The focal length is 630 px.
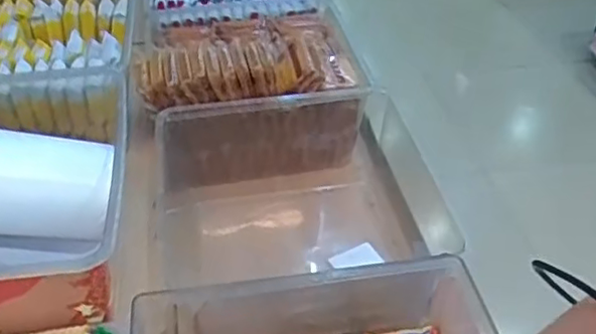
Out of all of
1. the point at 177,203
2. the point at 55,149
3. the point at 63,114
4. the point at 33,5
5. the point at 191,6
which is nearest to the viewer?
the point at 55,149

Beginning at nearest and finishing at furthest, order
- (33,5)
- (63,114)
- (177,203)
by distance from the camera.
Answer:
(63,114) < (177,203) < (33,5)

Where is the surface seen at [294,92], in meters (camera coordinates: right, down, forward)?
(-0.005, -0.096, 0.802)

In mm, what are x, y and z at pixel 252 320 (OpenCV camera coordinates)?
(-48, 161, 656)

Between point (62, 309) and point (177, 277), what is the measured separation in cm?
20.2

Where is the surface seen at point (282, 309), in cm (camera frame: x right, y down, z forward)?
(-1.6, 14.8, 65.1)

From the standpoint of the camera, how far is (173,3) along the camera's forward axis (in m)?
1.05

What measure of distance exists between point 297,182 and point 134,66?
272mm

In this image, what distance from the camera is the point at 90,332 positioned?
0.51 meters

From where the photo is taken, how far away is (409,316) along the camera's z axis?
26.72 inches

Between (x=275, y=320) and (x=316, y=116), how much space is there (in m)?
0.30

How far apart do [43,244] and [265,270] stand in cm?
27.7

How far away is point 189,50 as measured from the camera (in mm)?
814

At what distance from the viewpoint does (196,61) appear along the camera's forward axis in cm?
77.9

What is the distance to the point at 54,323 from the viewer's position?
1.686 feet

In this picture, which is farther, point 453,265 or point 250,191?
point 250,191

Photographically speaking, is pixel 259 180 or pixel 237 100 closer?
pixel 237 100

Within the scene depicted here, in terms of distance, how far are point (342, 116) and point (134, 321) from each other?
44.3 cm

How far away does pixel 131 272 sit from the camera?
664 millimetres

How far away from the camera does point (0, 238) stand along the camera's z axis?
1.859 ft

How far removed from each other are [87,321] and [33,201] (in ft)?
0.41

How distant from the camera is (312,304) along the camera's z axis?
65.1 centimetres

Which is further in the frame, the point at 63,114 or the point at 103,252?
the point at 63,114
